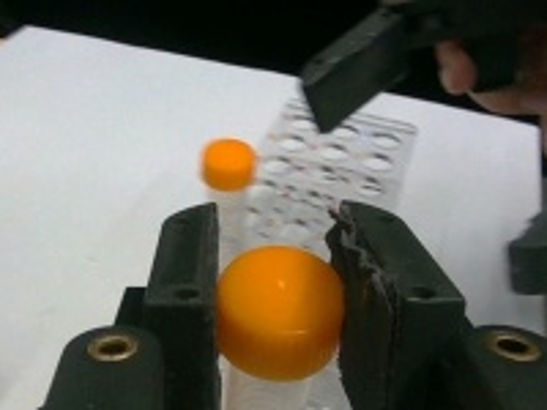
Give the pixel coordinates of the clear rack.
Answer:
(332,159)

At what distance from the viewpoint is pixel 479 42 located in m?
0.207

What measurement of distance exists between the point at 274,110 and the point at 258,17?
603 mm

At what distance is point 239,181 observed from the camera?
22.6 cm

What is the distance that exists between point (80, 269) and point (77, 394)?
0.976 feet

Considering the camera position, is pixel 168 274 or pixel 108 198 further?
pixel 108 198

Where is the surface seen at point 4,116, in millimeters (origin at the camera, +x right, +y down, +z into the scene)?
(-219, -72, 468)

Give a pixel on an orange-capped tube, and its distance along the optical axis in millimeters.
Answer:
(280, 312), 82 millimeters

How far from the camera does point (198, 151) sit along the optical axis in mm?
448

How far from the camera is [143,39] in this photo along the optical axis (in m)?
1.192

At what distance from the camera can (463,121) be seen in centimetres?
51.3

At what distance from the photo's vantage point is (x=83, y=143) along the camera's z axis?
446 mm

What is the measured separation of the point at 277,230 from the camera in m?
0.277

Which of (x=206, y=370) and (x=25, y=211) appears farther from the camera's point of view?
(x=25, y=211)

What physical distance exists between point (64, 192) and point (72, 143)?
6.3 centimetres

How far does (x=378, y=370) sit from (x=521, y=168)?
1.391 ft

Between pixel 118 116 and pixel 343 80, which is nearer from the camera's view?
pixel 343 80

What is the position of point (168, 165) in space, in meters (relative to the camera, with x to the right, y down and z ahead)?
(-0.078, -0.029, 0.430)

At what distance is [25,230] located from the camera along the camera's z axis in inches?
14.26
